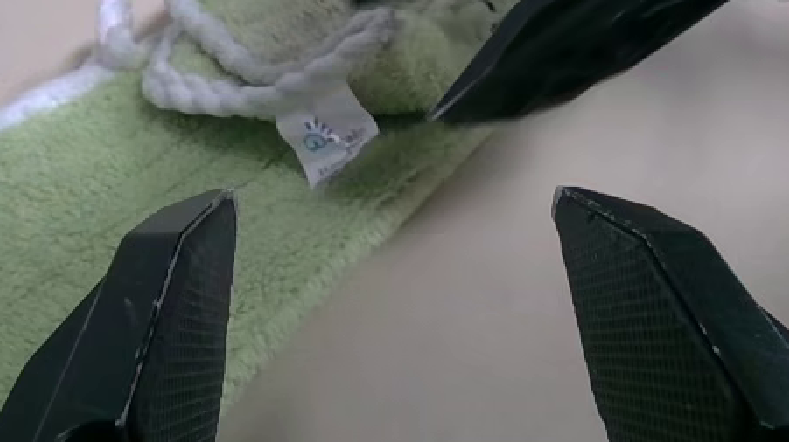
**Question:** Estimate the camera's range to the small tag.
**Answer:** Depth: 19.1 centimetres.

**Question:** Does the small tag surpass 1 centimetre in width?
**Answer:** Yes

